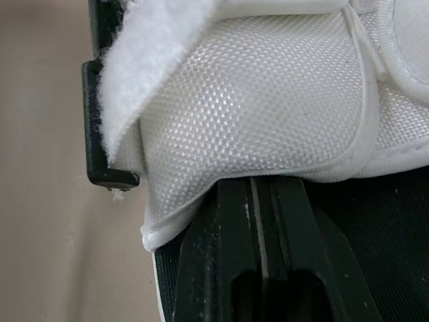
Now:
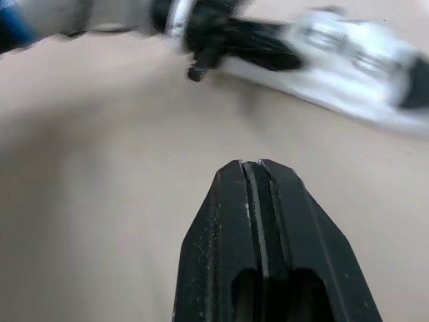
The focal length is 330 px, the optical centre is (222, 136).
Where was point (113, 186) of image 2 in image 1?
[52, 93]
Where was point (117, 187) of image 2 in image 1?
[55, 95]
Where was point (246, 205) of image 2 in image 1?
on the gripper
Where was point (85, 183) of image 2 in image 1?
[23, 82]
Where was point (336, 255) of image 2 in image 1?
on the gripper
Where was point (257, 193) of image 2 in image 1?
on the gripper
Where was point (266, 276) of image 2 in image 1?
on the gripper
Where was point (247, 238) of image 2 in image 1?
on the gripper
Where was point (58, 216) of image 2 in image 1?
out of view
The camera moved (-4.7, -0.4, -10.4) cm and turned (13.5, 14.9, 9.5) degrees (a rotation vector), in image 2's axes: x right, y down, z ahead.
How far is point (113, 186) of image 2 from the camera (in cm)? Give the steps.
In image 1: (52, 93)
Lens distortion: small
With the camera's turn undone = (52, 93) rotated by (-13.5, -14.9, -9.5) degrees = (-78, 213)
Parallax in x = -78 − 113 = -191 px
Pixels from centre = -78 − 222 = -300 px
Depth = (focal length × move right − pixels from centre × move ahead) / parallax = (330 × (-4.7) − (-300) × (-10.4)) / (-191) = (-1551 − 3120) / (-191) = -4671 / (-191) = 24.5 cm
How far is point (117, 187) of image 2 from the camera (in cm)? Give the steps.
In image 1: (55, 95)
Lens distortion: small
With the camera's turn undone = (55, 95) rotated by (-13.5, -14.9, -9.5) degrees = (-73, 215)
Parallax in x = -73 − 117 = -190 px
Pixels from centre = -73 − 222 = -295 px
Depth = (focal length × move right − pixels from centre × move ahead) / parallax = (330 × (-4.7) − (-295) × (-10.4)) / (-190) = (-1551 − 3068) / (-190) = -4619 / (-190) = 24.3 cm
